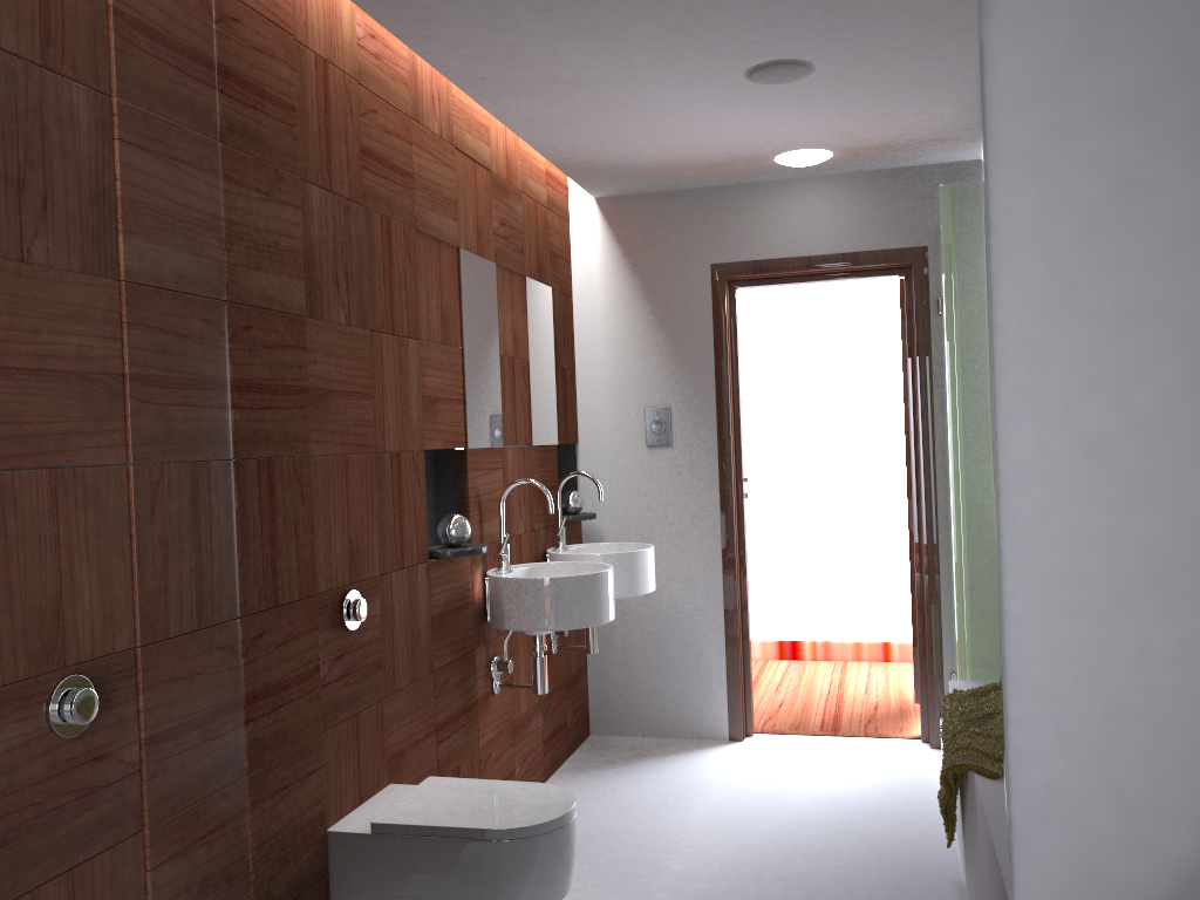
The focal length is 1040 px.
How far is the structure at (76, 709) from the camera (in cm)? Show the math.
Opposite edges: (73, 674), (73, 737)
Real size ≈ 10.0 cm
Apparent size = 737 - 674 = 63 px
Distance = focal length · real size / apparent size = 1040 · 10.0 / 63 = 165.1 cm
